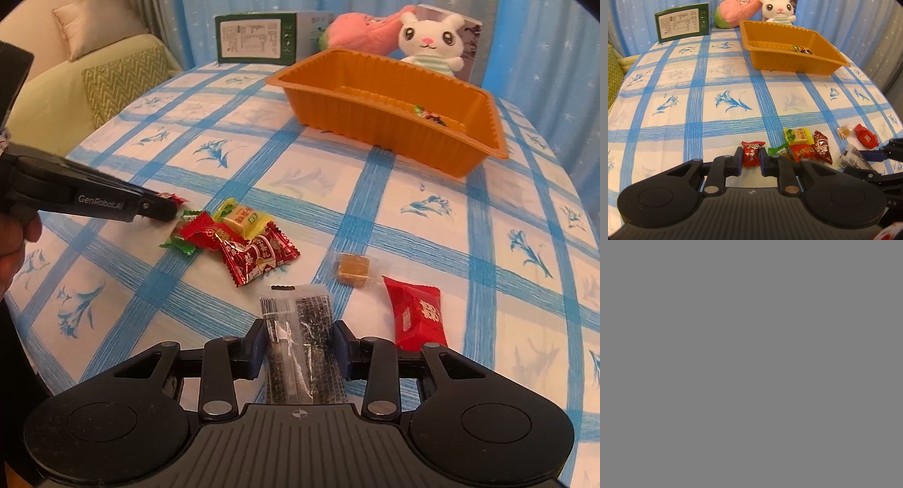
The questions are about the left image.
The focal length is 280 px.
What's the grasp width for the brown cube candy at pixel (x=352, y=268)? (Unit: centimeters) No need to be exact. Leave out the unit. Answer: 2
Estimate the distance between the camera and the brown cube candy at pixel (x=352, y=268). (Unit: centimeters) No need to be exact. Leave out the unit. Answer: 19
